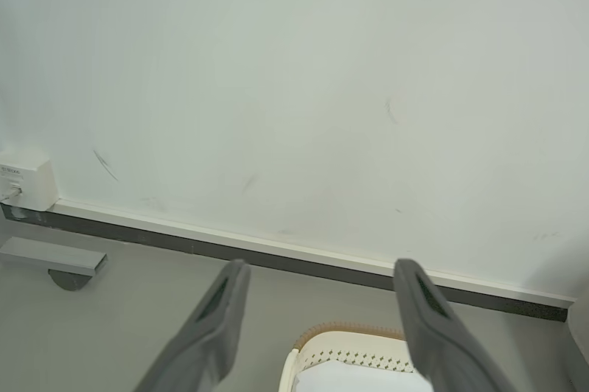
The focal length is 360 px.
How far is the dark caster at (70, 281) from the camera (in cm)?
61.7
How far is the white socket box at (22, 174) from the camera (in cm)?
65.9
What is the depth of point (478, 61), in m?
0.51
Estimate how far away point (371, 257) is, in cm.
74.6
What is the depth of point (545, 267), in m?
0.73
